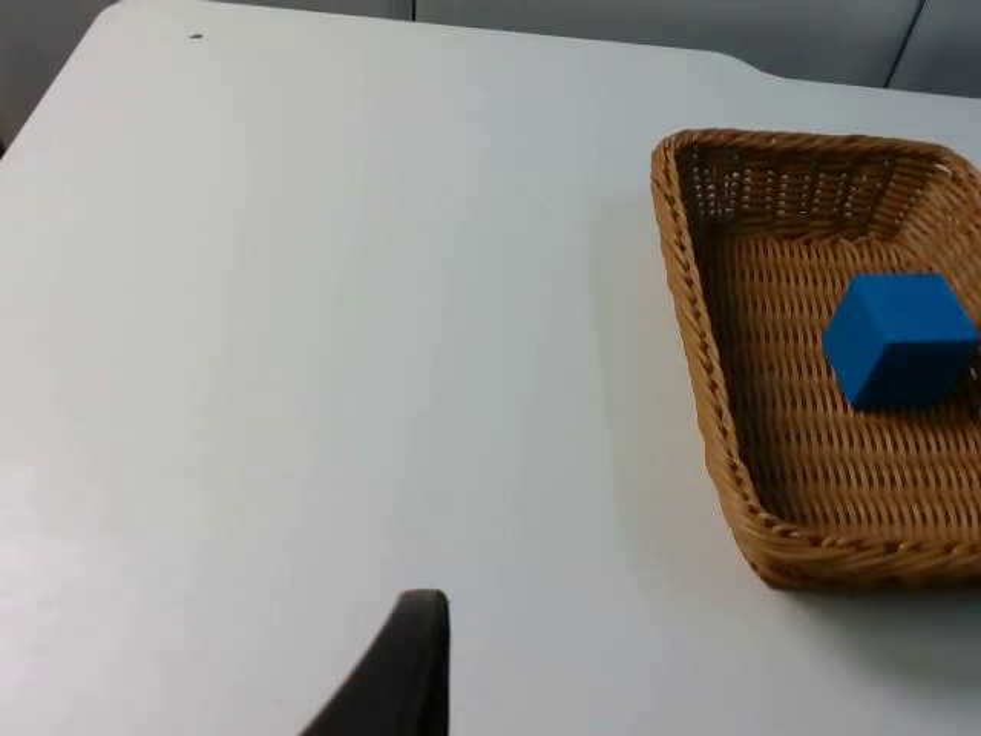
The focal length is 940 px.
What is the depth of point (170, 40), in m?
0.716
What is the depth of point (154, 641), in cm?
40.8
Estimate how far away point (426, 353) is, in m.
0.528
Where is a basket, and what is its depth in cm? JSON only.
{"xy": [690, 307], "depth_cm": 47.9}
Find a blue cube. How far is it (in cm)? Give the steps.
Pixel: (900, 339)
Opposite edges: (900, 273), (900, 408)
Apparent size = 408 - 273 = 135 px
True size ≈ 7.1 cm
Depth = focal length · true size / apparent size = 940 · 7.1 / 135 = 49.4 cm
